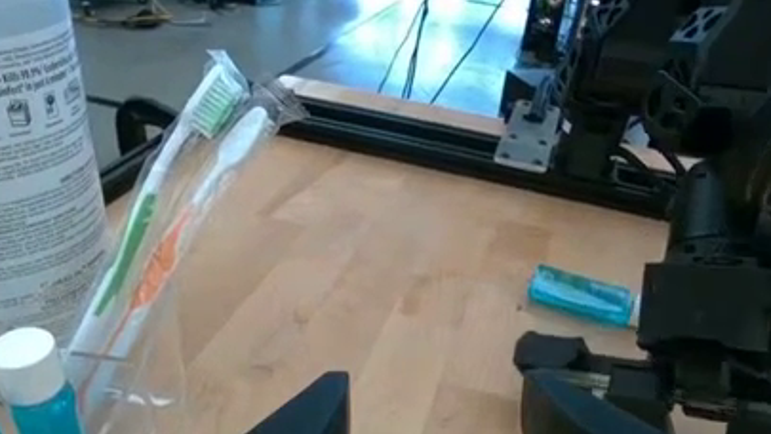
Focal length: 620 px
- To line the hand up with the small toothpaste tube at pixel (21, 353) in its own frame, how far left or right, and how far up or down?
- It's 13.9 centimetres left and 4.4 centimetres down.
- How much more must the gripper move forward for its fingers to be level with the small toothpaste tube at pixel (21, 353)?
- Around 10.3 centimetres to go.
